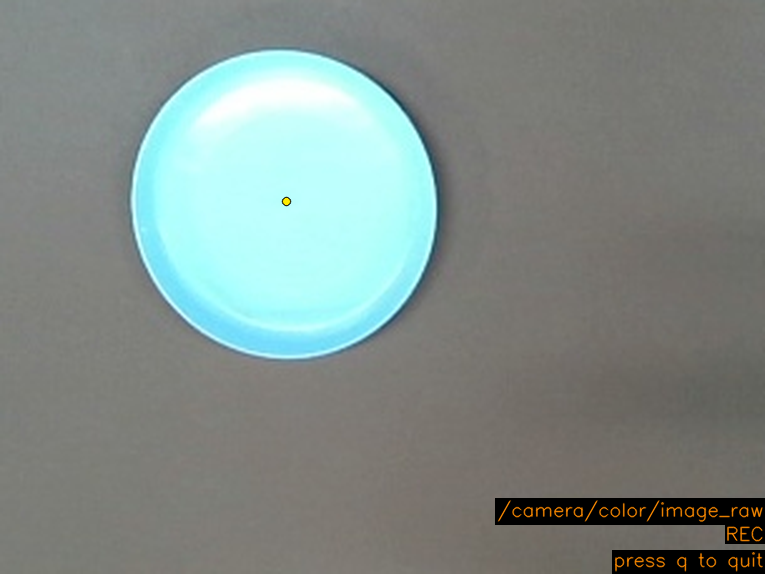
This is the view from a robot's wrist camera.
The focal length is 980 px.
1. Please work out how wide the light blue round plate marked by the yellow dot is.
Roughly 18 cm
